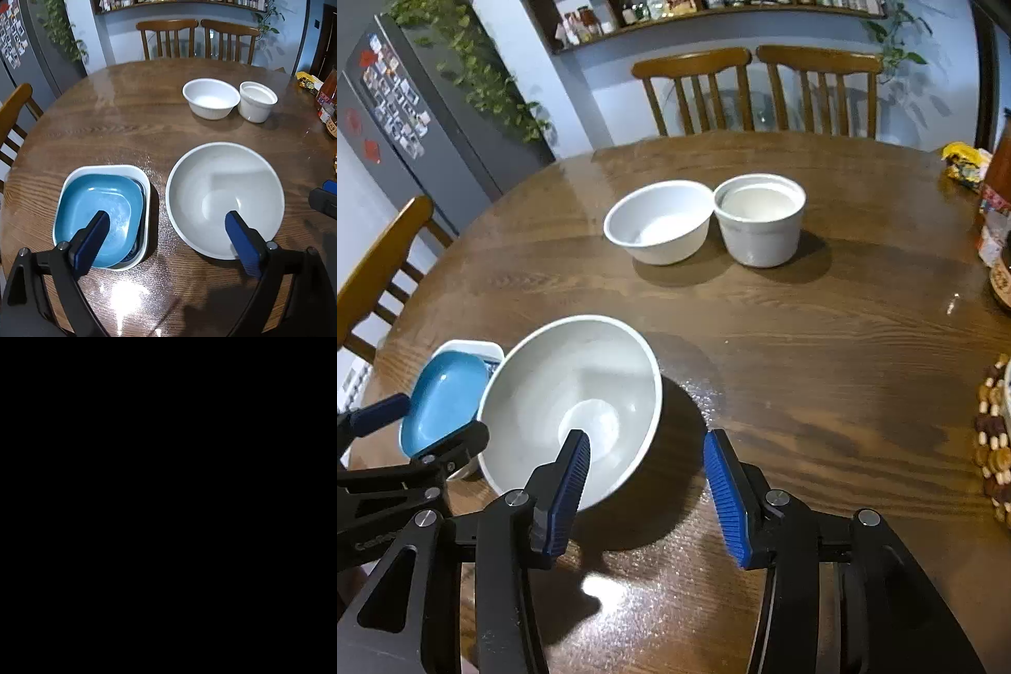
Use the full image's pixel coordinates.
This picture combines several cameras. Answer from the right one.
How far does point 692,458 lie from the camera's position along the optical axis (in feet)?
0.686

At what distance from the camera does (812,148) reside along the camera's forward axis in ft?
1.388

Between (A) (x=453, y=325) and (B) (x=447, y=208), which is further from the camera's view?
(B) (x=447, y=208)

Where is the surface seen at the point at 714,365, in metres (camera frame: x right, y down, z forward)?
(0.032, 0.021, 0.248)

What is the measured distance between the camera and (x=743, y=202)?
0.955ft

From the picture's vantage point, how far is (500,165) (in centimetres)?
110.1

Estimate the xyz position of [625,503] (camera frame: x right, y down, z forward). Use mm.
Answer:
(-32, 115, 199)

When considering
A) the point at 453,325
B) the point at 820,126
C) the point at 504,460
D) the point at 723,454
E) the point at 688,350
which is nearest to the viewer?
the point at 723,454

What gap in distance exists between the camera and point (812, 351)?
234mm

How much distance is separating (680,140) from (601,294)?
15.89 inches

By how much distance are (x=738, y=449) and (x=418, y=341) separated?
486 mm

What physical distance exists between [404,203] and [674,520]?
6.499ft

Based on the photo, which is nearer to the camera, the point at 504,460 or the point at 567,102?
the point at 504,460

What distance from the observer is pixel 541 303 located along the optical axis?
0.345m

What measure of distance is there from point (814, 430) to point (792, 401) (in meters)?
0.027

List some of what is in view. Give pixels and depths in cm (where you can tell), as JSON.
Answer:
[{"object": "taller white pot", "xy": [761, 218]}, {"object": "grey fridge", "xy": [407, 135]}, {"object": "large pale grey bowl", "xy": [574, 400], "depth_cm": 25.5}, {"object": "bead mat", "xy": [998, 459]}, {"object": "wide white bowl", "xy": [660, 221], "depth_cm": 35.7}]

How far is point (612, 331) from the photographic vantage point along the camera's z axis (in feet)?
0.726

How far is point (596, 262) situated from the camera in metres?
0.360
